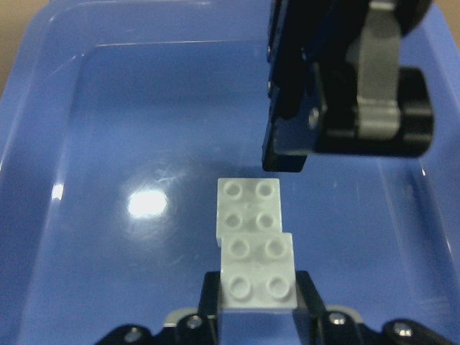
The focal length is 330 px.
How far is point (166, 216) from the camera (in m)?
0.19
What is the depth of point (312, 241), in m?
0.18
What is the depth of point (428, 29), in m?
0.20
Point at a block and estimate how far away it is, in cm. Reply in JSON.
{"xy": [248, 201], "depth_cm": 16.6}
